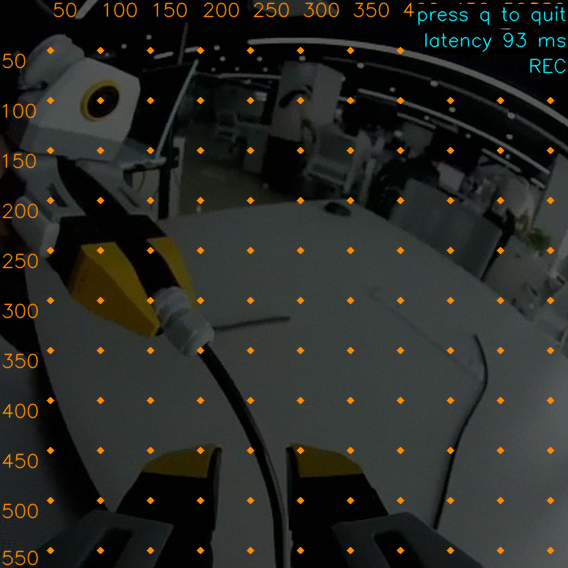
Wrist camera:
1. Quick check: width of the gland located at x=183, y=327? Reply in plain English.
From the image, the width of the gland located at x=183, y=327 is estimated at 18 millimetres.
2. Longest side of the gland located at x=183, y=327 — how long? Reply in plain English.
The overall length of the gland located at x=183, y=327 works out to 32 millimetres.
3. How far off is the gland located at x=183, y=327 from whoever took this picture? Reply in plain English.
Relative to the camera, the gland located at x=183, y=327 sits at a depth of 124 millimetres.
